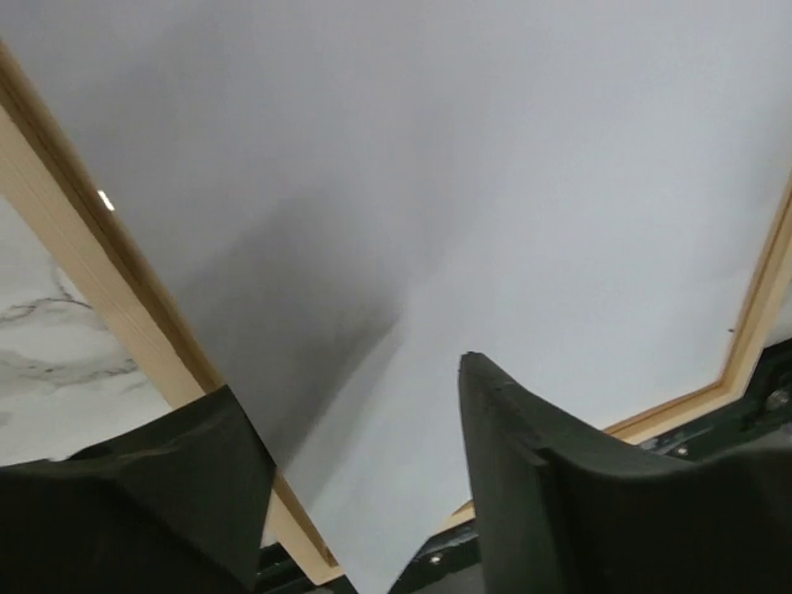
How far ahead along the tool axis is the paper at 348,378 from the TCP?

Close to 38 millimetres.

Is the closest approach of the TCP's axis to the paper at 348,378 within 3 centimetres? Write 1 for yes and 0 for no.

0

